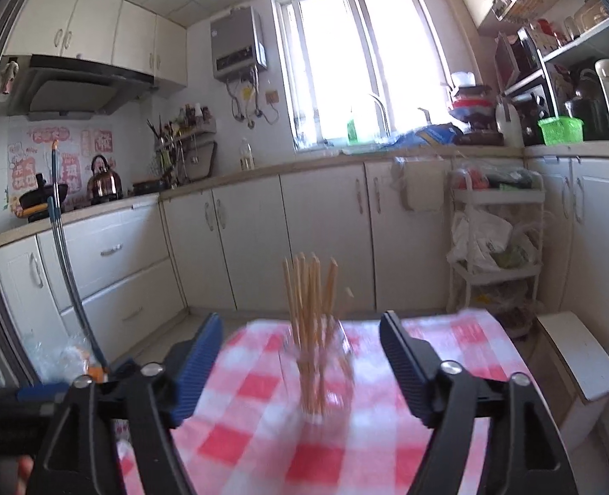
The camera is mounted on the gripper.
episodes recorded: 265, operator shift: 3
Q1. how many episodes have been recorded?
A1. 265 episodes have been recorded.

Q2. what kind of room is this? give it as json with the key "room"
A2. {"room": "kitchen"}

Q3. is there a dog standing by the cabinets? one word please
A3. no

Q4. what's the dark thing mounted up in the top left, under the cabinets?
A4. it's a black range hood.

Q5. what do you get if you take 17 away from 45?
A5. 28

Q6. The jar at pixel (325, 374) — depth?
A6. approx. 25cm

